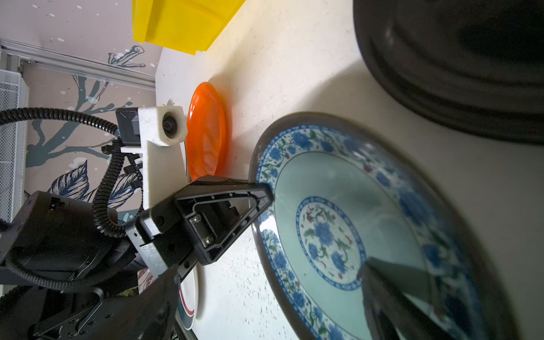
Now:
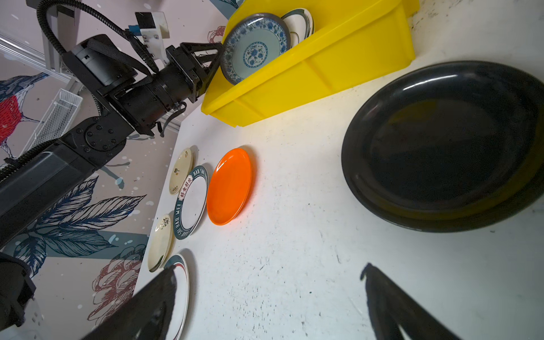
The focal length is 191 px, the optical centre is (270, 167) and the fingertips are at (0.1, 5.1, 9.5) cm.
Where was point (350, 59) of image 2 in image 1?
out of view
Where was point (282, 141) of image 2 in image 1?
[254, 47]
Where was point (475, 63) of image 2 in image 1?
out of view
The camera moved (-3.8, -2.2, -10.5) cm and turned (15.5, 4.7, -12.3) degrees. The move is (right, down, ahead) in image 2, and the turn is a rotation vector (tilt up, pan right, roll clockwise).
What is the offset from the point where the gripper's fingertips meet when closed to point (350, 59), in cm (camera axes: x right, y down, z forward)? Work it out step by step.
Same point in image 1: out of view, so can't triangulate
Depth by eye: about 22.2 cm
Right of the camera: about 9.3 cm
Down from the camera: about -11.8 cm
From the fingertips = (right, down, depth) - fingertips = (9.3, -11.8, 22.2) - (0.1, 5.1, 9.5) = (9.2, -16.9, 12.7) cm
If I closed now, would that point be between the fingertips? no
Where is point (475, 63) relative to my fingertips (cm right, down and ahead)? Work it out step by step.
Same point in image 1: out of view, so can't triangulate
Depth by eye: about 16.4 cm
Right of the camera: about 17.7 cm
Down from the camera: about -8.4 cm
From the fingertips = (right, down, depth) - fingertips = (17.7, -8.4, 16.4) - (0.1, 5.1, 9.5) = (17.6, -13.5, 6.9) cm
If I closed now, would that point be between the fingertips? no
